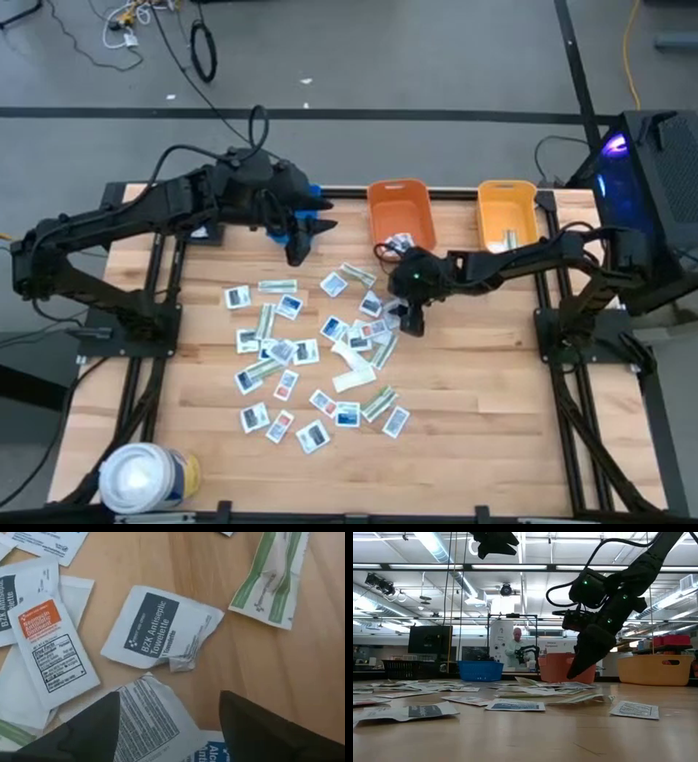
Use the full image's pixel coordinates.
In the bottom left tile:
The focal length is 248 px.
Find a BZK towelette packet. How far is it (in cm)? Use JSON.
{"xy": [162, 627], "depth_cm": 13.4}
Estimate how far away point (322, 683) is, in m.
0.127
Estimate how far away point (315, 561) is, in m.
0.146
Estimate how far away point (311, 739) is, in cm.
6.4
